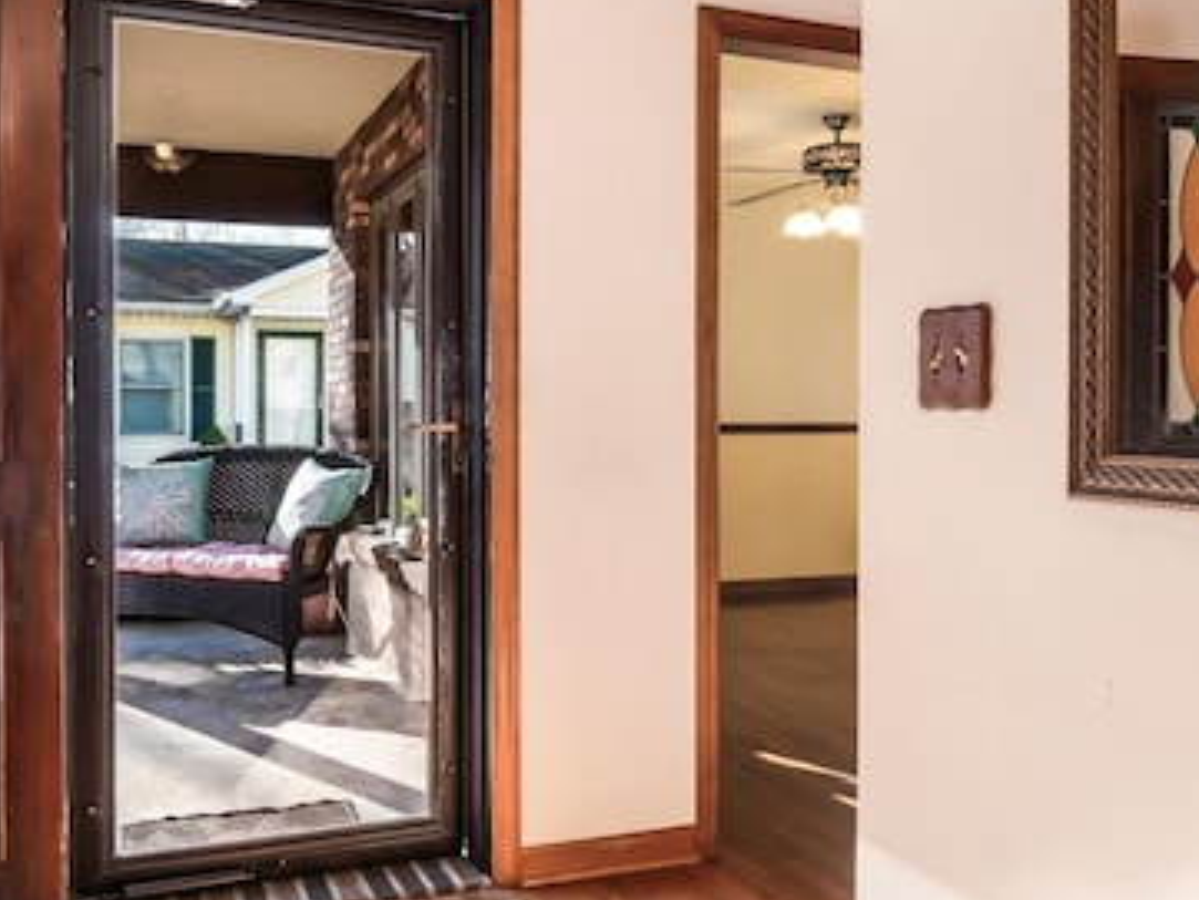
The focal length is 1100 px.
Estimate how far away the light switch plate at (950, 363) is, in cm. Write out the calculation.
Endpoints: (954, 305), (954, 411)
True size ~ 14.0 cm
Size in the image = 411 - 305 = 106 px
Distance = focal length * true size / size in the image = 1100 * 14.0 / 106 = 145.3 cm
